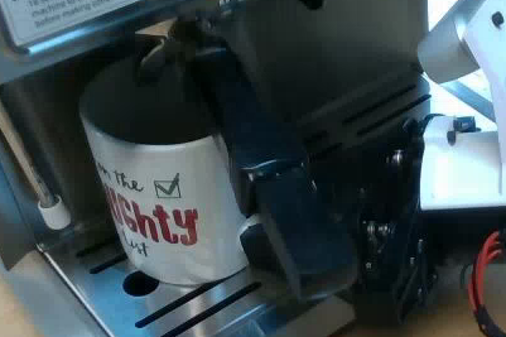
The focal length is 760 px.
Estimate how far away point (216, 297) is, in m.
0.400
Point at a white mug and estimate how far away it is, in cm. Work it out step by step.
Location: (162, 163)
Endpoints: (129, 58), (201, 283)
Apparent span = √((201 − 129)² + (283 − 58)²) = 236 px
Physical span ≈ 11.5 cm
Depth = focal length × physical span ÷ apparent span = 760 × 11.5 ÷ 236 = 37.0 cm
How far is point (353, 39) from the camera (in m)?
0.487
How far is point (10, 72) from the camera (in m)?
0.238
